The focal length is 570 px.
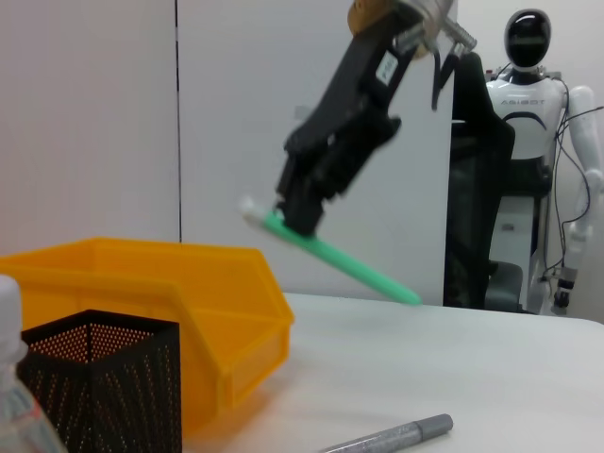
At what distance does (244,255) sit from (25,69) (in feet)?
0.998

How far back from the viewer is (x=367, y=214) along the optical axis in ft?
2.669

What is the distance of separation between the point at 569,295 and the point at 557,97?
755 millimetres

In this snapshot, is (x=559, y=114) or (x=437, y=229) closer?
(x=437, y=229)

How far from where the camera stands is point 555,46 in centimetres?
235.5

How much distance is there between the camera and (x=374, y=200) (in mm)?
808

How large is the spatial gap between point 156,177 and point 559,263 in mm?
1969

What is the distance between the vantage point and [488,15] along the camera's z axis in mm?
2405

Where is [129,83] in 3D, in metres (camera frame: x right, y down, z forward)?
(-0.215, -0.189, 0.752)

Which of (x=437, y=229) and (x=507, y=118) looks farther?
(x=507, y=118)

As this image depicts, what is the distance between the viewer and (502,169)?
1.480m

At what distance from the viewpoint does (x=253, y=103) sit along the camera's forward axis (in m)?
0.832

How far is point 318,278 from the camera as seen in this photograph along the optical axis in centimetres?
84.5

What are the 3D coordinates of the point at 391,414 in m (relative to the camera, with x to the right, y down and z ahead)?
(0.076, 0.149, 0.463)

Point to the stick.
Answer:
(341, 259)

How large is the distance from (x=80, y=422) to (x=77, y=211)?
0.435m

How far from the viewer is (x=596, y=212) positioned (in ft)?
7.016
